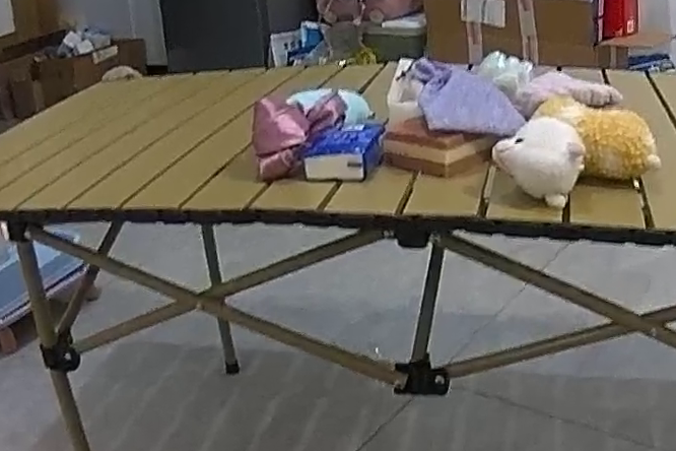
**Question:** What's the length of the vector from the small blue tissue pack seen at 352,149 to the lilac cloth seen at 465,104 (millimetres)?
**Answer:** 102 millimeters

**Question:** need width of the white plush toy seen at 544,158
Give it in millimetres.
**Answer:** 57 millimeters

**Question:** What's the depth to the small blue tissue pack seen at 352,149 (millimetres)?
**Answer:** 595 millimeters

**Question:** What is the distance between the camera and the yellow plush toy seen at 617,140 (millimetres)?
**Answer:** 551 millimeters

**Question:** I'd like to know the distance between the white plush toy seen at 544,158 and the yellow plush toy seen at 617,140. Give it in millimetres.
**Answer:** 74 millimeters

